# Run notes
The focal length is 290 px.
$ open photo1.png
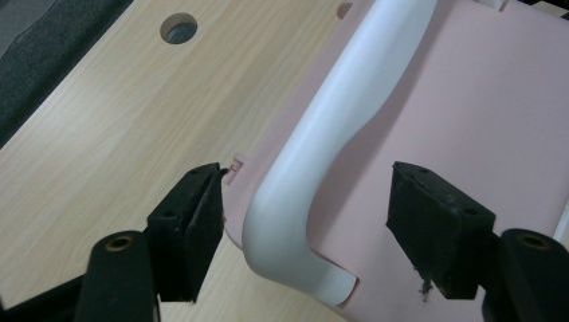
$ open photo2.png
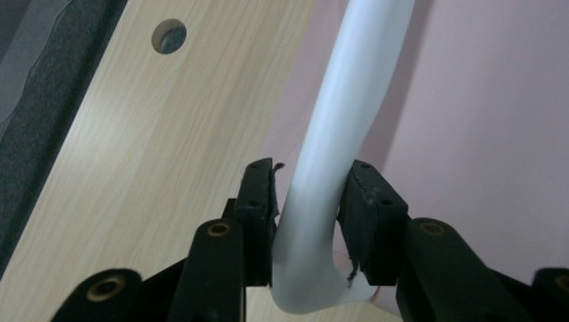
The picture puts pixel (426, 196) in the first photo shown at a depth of 0.079 metres.
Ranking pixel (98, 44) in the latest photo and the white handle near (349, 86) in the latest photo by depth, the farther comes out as pixel (98, 44) in the latest photo.
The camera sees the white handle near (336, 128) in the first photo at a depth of 0.103 metres.
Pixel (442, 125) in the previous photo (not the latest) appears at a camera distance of 0.161 metres.
